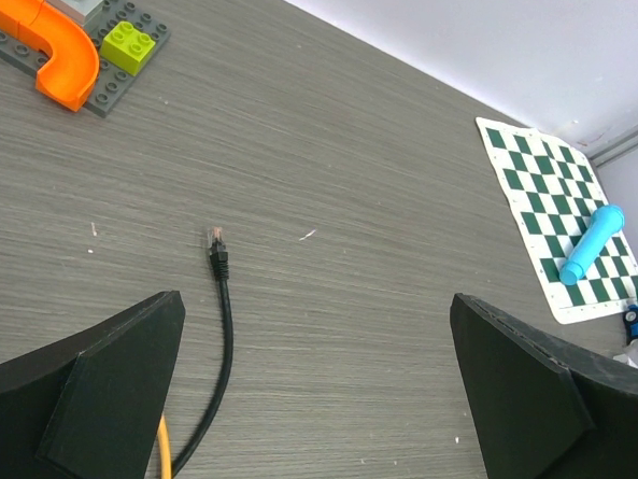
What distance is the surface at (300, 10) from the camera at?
591 mm

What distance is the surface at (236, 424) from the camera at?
333 mm

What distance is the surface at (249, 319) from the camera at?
373 mm

